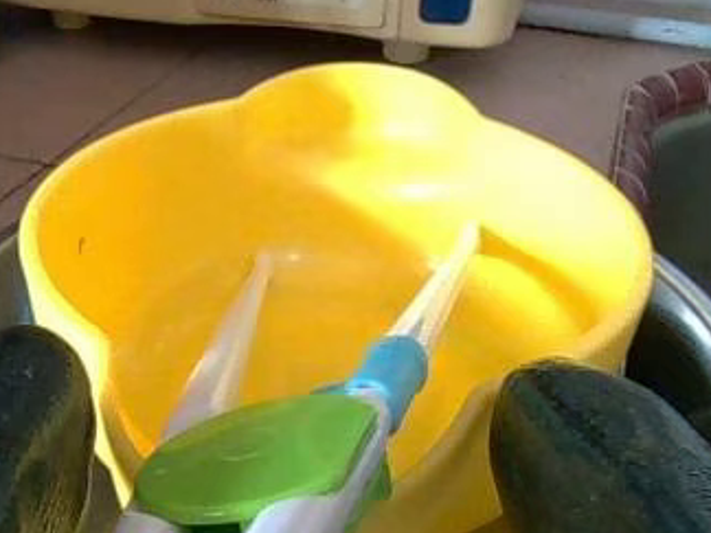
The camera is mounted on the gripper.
Query: At what distance from the camera does the green hinge located at 257,463 appear, in cm? Digits only.
Result: 9.4
Query: Looking at this photo, what's the depth of the spot at pixel 178,279, in cm? Digits only.
Result: 19.9
Query: What's the range from the camera to the spot at pixel 391,139, in cm? Digits only.
Result: 21.4
Query: How much distance lies between the spot at pixel 178,279 and the green hinge located at 257,463, point to point, in cm? Digits only.
Result: 11.1
Query: what depth is the spot at pixel 55,509 at
Report lengths in cm. Digits only.
Result: 8.1
Query: The spot at pixel 80,121 and the spot at pixel 461,115: which is further from the camera?
Result: spot at pixel 80,121
